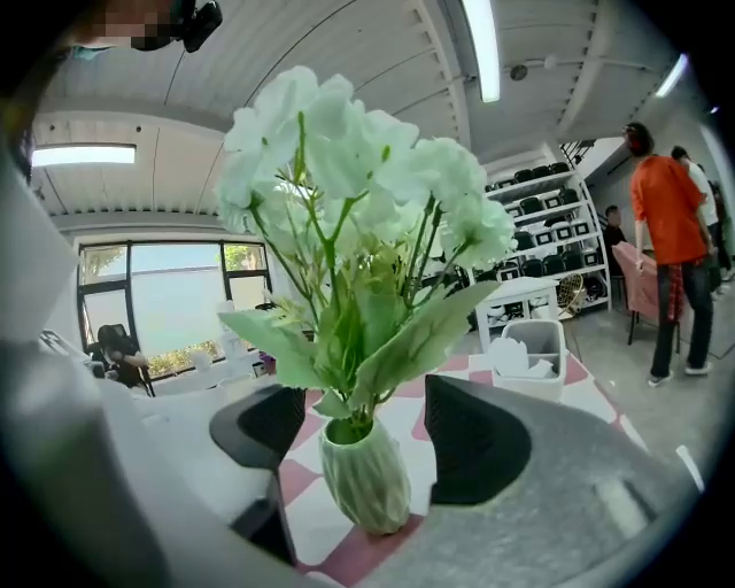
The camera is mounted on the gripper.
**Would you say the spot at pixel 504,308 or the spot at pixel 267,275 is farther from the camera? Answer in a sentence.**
The spot at pixel 267,275 is further.

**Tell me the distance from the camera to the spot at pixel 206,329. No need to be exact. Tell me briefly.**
Somewhere near 2.3 m.

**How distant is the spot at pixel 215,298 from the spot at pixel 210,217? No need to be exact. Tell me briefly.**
Just about 1.4 m.

